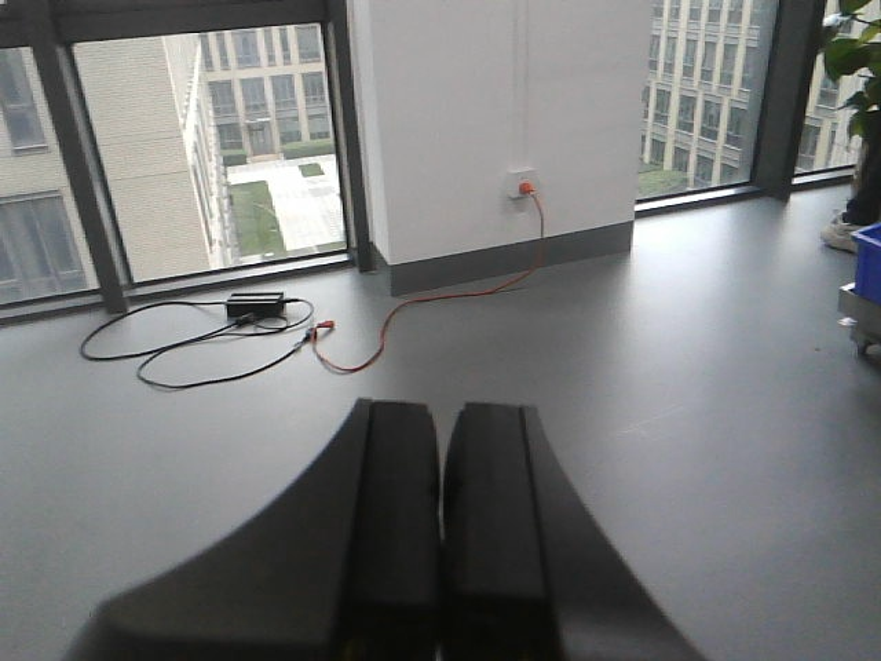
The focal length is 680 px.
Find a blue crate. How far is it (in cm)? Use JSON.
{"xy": [867, 288], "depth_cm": 160.4}
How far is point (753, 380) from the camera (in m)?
1.677
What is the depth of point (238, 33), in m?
2.149
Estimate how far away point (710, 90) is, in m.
2.665
